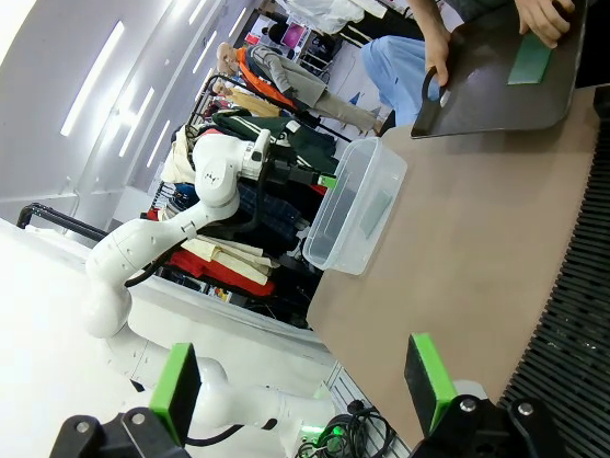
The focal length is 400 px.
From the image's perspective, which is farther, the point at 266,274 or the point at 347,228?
the point at 266,274

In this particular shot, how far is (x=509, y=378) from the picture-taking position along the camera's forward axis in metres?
0.423

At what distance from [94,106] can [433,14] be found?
137.85 inches

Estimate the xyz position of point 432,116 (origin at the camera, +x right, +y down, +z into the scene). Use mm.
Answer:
(271, -239, 795)

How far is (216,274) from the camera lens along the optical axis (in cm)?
204.9

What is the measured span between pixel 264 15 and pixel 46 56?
417.9cm

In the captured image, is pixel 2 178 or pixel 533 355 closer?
pixel 533 355

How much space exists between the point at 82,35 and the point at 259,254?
2.353 meters

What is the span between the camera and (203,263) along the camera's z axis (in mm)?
2022

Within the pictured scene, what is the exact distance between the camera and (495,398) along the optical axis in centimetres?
42.7

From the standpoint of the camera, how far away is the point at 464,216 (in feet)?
2.100

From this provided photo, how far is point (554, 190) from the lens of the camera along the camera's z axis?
0.469 metres

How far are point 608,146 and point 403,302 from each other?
44.9 cm

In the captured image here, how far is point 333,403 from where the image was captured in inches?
40.54

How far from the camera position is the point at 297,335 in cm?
229.3

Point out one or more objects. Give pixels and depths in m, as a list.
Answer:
- rack (601, 325): 0.324 m
- tray (503, 84): 0.597 m

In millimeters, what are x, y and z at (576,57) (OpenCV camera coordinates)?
(385, -243, 430)

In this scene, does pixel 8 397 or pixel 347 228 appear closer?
pixel 347 228
